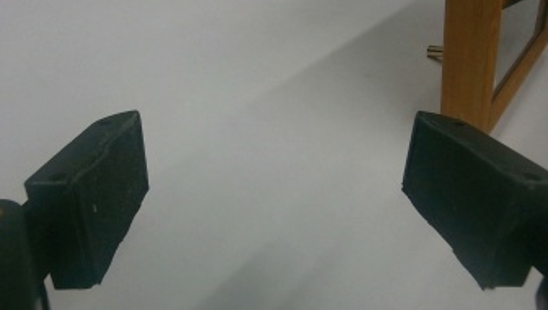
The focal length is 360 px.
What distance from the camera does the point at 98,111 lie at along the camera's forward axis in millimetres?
185

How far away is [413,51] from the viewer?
0.904ft

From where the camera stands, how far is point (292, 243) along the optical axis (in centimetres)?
15.1

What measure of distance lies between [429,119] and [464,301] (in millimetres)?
93

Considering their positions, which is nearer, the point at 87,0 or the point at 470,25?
the point at 470,25

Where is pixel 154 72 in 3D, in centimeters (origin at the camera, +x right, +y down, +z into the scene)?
(-7.4, -5.1, 21.4)

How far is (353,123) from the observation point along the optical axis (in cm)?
20.9

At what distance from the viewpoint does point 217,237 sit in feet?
0.484

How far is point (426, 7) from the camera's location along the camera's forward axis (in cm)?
33.5

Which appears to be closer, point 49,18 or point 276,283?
point 276,283

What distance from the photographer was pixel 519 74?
250 mm

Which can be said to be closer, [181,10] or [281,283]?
[281,283]

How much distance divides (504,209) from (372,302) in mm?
82

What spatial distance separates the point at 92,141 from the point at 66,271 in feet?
0.096

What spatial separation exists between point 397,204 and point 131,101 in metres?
0.150

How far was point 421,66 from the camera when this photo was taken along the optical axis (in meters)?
0.263

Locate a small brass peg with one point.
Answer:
(436, 51)

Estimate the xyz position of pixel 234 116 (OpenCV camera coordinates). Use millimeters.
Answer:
(-23, -21, 198)
